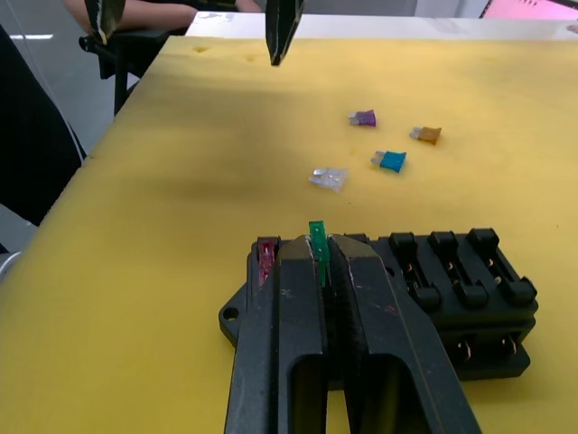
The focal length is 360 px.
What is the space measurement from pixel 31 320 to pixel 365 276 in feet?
0.410

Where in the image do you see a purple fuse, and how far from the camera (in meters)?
[363,117], 0.259 meters

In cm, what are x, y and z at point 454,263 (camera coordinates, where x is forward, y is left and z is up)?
(12.9, -5.9, -1.7)

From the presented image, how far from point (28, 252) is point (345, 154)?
6.96 inches

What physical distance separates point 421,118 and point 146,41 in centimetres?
82.6

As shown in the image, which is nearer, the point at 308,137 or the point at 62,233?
the point at 62,233

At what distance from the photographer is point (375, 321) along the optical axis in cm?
6.3

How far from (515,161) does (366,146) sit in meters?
0.099

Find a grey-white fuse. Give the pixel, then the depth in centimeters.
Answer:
[328,177], 20.5 centimeters

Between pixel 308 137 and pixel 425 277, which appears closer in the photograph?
pixel 425 277

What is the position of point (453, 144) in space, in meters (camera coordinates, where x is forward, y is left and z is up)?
(0.246, -0.113, 0.050)

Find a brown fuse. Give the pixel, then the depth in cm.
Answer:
(424, 135), 24.3 cm

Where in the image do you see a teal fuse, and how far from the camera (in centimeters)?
[391, 161], 21.5 centimeters

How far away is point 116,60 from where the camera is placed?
94.3 centimetres

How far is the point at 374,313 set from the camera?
6.5 cm

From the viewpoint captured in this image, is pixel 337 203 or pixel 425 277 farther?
pixel 337 203

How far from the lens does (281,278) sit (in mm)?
71

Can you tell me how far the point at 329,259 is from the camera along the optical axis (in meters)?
0.101

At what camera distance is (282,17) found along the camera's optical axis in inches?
5.78

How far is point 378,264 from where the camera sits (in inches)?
3.03

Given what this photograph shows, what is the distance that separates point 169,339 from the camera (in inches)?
4.82
